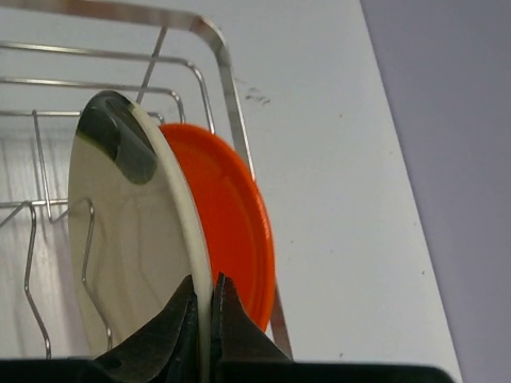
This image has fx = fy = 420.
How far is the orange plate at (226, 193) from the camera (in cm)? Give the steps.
Physical size: about 10.1 cm
Edges: (199, 127), (267, 324)
Size in pixels = sqrt((267 - 199)^2 + (324 - 127)^2) = 208 px
Distance from the camera = focal length * physical size / size in pixels = 420 * 10.1 / 208 = 20.4 cm
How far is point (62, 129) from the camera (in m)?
0.303
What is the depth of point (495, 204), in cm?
37.7
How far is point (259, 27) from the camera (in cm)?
40.6
